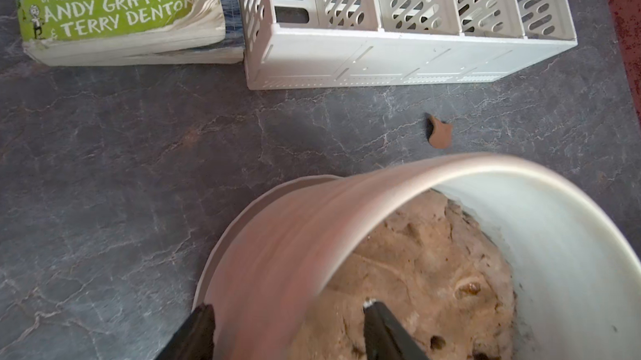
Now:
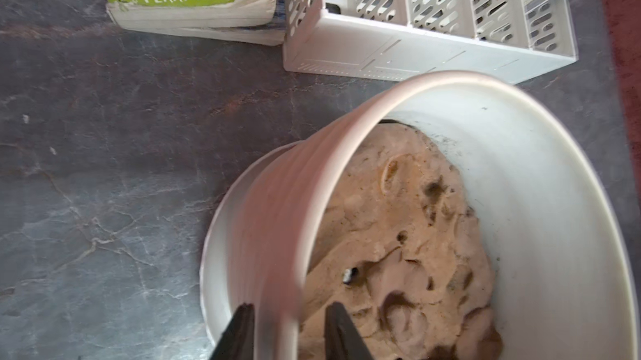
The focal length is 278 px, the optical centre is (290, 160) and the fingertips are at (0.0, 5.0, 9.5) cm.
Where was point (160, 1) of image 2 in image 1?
[85, 33]
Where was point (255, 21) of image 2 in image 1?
[205, 40]
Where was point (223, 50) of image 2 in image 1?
[175, 75]
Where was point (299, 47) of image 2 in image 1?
[258, 65]
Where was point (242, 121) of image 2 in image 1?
[203, 153]
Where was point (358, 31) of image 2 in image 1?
[321, 43]
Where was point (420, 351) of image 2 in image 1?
out of view
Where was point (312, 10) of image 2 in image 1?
[264, 25]
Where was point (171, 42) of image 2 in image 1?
[113, 74]
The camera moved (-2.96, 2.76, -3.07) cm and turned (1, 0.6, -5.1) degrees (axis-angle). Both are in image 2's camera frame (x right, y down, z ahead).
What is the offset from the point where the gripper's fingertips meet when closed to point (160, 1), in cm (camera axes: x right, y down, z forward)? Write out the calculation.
Match in image 1: (85, 33)
Lens distortion: small
Without the rotation = (85, 33) rotated by (-1, -0.6, 5.1) degrees = (94, 20)
Disparity in x = 94 - 160 = -66 px
Pixels from centre = 94 - 290 = -196 px
Depth = (focal length * move right - pixels from centre * move ahead) / disparity = (278 * (-2.96) - (-196) * (-3.07)) / (-66) = (-822.88 - 601.72) / (-66) = -1424.6 / (-66) = 21.6 cm
Right of the camera ~ -10.1 cm
Down from the camera ~ -11.6 cm
Offset = (right, down, depth) - fingertips = (-10.1, -11.6, 21.6) - (0.0, 5.0, 9.5) = (-10.1, -16.6, 12.1) cm
If I closed now, would that point be between the fingertips? no
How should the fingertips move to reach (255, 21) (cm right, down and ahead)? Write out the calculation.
Match in image 1: (205, 40)
Lens distortion: small
Without the rotation = (205, 40) rotated by (-1, -0.6, 5.1) degrees = (213, 38)
Disparity in x = 213 - 255 = -42 px
Pixels from centre = 213 - 290 = -77 px
Depth = (focal length * move right - pixels from centre * move ahead) / disparity = (278 * (-2.96) - (-77) * (-3.07)) / (-42) = (-822.88 - 236.39) / (-42) = -1059.27 / (-42) = 25.2 cm
Right of the camera ~ -3.2 cm
Down from the camera ~ -11.9 cm
Offset = (right, down, depth) - fingertips = (-3.2, -11.9, 25.2) - (0.0, 5.0, 9.5) = (-3.2, -16.9, 15.7) cm
If I closed now, would that point be between the fingertips? no
